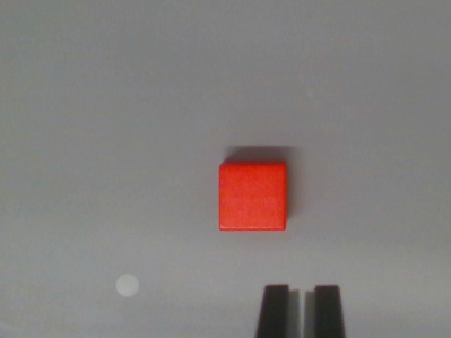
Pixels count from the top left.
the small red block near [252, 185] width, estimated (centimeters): 4
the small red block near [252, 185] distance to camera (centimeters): 45
